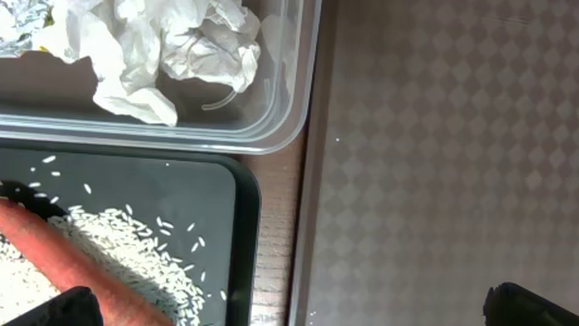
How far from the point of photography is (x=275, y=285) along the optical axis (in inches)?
10.50

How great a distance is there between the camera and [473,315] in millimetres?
302

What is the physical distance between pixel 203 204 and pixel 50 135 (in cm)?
11.0

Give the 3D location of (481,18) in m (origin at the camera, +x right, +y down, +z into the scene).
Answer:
(0.130, -0.098, 0.274)

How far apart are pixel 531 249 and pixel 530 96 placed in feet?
0.376

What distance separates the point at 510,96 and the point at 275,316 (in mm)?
223

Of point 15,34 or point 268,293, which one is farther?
point 268,293

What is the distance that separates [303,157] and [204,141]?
11.0 centimetres

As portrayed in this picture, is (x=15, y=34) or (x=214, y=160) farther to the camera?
(x=214, y=160)

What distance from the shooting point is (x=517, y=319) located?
8.1 cm

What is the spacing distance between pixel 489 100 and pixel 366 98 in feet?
0.297

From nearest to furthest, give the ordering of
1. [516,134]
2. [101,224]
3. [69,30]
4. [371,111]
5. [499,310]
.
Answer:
[499,310] → [69,30] → [101,224] → [371,111] → [516,134]

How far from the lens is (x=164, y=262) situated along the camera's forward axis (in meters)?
0.250

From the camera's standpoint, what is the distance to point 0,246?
230 mm

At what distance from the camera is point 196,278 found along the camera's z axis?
25.6 centimetres

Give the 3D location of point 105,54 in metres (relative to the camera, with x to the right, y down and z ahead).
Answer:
(-0.083, -0.048, 0.182)

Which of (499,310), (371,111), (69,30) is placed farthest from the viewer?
(371,111)

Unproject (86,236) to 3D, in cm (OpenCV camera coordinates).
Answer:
(-11.9, 4.3, 23.8)

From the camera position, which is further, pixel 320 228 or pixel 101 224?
pixel 320 228

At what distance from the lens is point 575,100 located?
0.298 metres

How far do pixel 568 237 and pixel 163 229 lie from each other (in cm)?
29.8

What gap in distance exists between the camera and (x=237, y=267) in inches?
10.24

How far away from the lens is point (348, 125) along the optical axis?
0.867 ft
